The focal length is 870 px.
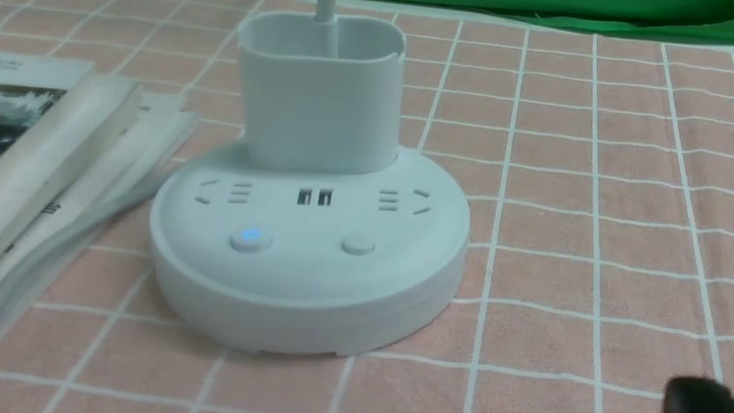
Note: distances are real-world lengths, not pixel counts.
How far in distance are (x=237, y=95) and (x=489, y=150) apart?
0.489 feet

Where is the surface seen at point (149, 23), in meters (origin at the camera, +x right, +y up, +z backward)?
(-0.140, 0.119, -0.588)

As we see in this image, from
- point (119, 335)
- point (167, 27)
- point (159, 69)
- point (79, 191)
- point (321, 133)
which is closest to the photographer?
point (119, 335)

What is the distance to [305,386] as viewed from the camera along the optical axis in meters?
0.327

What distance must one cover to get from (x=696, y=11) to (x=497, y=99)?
0.643 ft

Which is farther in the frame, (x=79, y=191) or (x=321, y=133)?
(x=79, y=191)

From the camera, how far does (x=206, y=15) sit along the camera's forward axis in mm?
601

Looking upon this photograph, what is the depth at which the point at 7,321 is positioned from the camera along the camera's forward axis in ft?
1.158

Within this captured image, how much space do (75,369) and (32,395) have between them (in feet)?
0.055

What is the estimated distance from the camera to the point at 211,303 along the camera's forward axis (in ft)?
1.100

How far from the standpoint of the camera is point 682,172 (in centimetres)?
45.4

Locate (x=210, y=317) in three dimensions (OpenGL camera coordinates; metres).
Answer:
(-0.058, -0.042, -0.339)

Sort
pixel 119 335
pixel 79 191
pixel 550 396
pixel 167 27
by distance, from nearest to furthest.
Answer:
pixel 550 396, pixel 119 335, pixel 79 191, pixel 167 27

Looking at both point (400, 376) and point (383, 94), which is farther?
point (383, 94)

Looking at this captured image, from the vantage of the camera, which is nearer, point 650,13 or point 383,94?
point 383,94

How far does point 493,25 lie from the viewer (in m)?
0.606

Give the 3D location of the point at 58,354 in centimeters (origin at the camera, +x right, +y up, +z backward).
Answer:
(-11.3, -5.5, -33.9)

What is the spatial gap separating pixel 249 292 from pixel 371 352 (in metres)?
0.053

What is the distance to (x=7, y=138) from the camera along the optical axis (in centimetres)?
39.5

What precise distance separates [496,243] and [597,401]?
0.332 feet

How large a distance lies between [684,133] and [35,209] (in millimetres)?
340

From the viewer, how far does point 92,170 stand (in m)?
0.431

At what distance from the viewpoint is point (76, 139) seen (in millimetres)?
414
